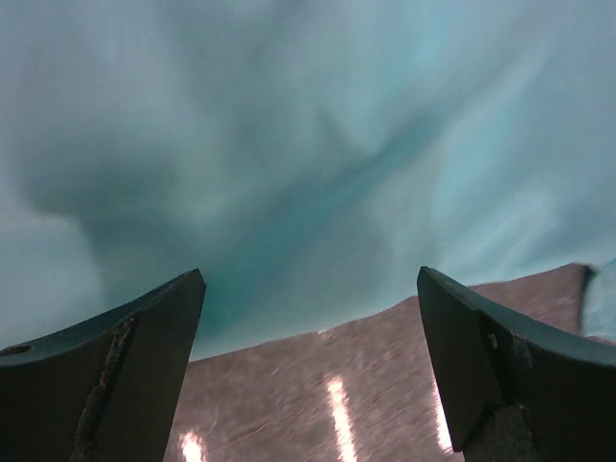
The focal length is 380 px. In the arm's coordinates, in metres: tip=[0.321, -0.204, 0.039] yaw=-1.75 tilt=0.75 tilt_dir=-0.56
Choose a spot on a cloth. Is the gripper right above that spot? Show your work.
Cloth: at (306, 151)
Spot straight below the gripper: (292, 263)
Offset right in the picture ≈ 0.006 m
Offset up in the picture ≈ 0.050 m
Picture right, in the arm's axes = (cos(yaw), sin(yaw)) = (cos(-1.75), sin(-1.75)) = (-0.178, -0.984)
Picture up, in the arm's axes = (-sin(yaw), cos(yaw)) = (0.984, -0.178)
Move = offset right × picture right + offset up × picture up = 0.006 × (-0.178, -0.984) + 0.050 × (0.984, -0.178) = (0.048, -0.015) m
New position = tip + move = (0.321, -0.204) + (0.048, -0.015) = (0.369, -0.219) m
Distance to move = √(0.048² + (-0.015)²) = 0.050 m
Lined up (within 0.02 m)? 0.050 ≥ 0.02, so no
